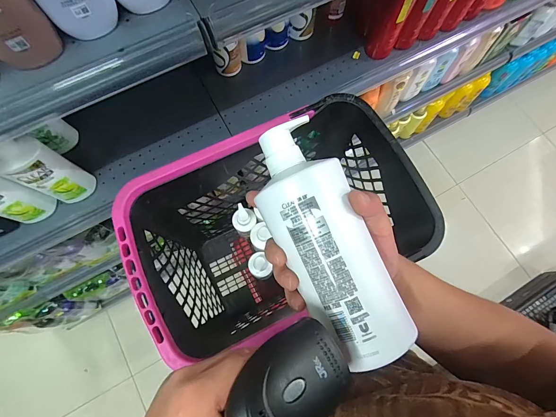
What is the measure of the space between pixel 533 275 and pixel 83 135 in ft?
6.212

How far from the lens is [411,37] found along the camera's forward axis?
76.2cm

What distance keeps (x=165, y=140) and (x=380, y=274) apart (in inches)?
24.31

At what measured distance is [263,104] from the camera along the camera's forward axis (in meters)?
0.748

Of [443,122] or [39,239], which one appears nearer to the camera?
[39,239]

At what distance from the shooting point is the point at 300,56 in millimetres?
839

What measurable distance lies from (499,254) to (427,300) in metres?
1.493

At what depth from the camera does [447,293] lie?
323 mm

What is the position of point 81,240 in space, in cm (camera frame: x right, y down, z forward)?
(-53.5, 8.8, 80.6)

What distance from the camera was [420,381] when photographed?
10.68 inches

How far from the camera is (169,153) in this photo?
707mm

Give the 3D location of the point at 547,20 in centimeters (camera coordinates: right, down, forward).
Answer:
(101.9, -71.1, 111.9)

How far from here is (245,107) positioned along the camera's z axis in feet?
2.448

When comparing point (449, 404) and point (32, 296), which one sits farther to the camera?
point (32, 296)

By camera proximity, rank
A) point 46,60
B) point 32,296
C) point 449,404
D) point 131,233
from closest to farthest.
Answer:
point 449,404
point 46,60
point 131,233
point 32,296

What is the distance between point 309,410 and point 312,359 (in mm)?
31

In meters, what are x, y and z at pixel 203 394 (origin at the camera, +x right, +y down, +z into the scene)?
(-0.051, 0.127, 0.203)

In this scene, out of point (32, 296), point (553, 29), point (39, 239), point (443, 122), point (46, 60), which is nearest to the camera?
point (46, 60)

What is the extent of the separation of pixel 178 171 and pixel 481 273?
5.505ft

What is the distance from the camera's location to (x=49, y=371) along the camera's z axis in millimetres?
1311

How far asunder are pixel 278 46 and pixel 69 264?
2.899 feet

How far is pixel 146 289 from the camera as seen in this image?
0.522 m
